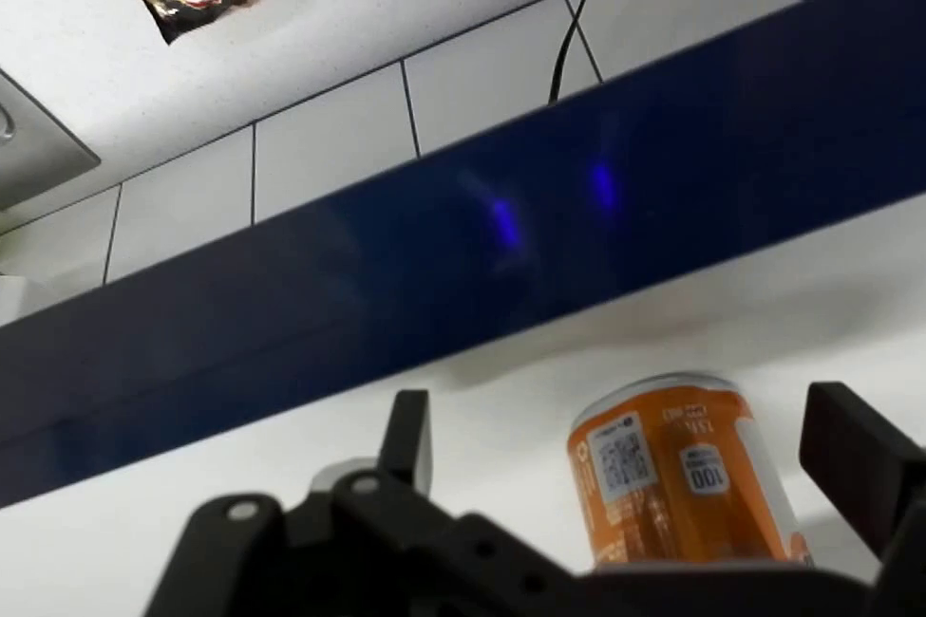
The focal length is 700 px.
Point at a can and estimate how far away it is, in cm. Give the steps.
Position in the image: (680, 487)
Endpoints: (582, 507), (769, 460)
Span in pixels = sqrt((769 - 582)**2 + (507 - 460)**2) = 193 px
Physical span ~ 5.2 cm
Distance from the camera = focal length * physical span / span in pixels = 700 * 5.2 / 193 = 18.9 cm
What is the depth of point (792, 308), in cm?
18.1
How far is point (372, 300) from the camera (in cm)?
19.2
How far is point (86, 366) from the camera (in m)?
0.219
